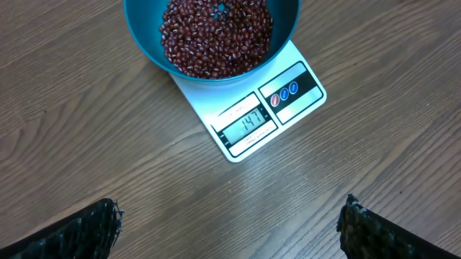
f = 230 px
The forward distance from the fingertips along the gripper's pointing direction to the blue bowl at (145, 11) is 20.5 cm.
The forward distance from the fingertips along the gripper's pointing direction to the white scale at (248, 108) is 20.1 cm.
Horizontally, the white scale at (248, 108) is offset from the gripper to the right.
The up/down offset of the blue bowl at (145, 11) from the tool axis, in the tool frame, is 7.7 cm up.
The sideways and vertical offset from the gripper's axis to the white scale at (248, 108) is 2.2 cm to the right and 3.2 cm down.
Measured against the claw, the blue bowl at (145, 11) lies left.
